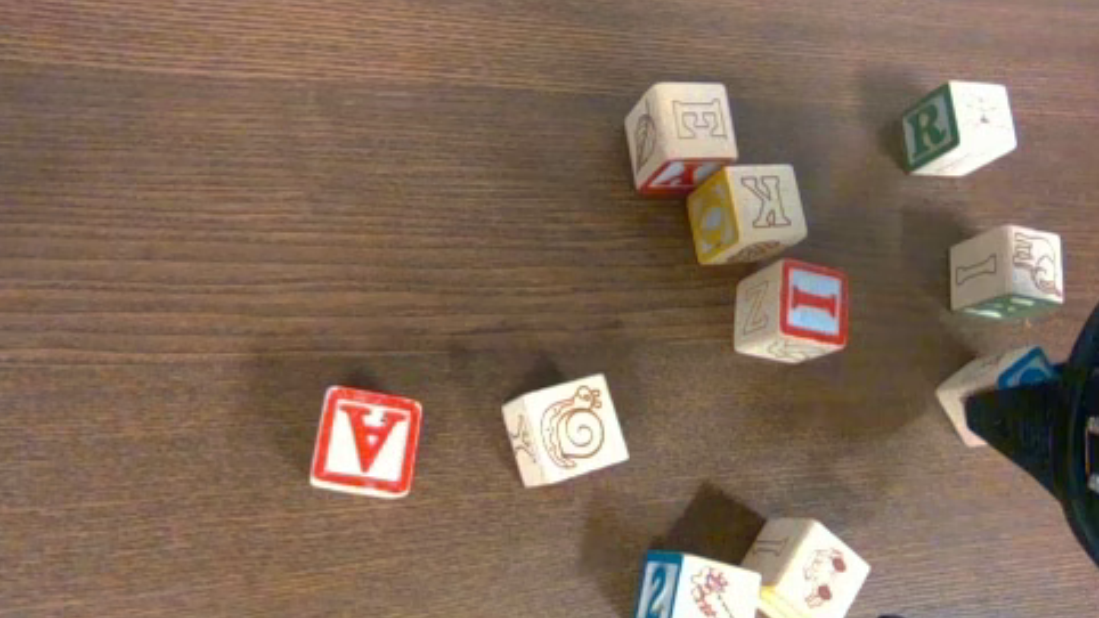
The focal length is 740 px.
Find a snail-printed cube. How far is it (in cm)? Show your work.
Location: (564, 432)
Edge pixels: (551, 388), (577, 476)
Apparent span = √((577 − 551)² + (476 − 388)²) = 92 px
Real span ≈ 3.0 cm
Depth = focal length × real span / apparent span = 740 × 3.0 / 92 = 24.1 cm
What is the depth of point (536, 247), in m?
0.29
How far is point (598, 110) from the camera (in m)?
0.30
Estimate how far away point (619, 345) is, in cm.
28.8
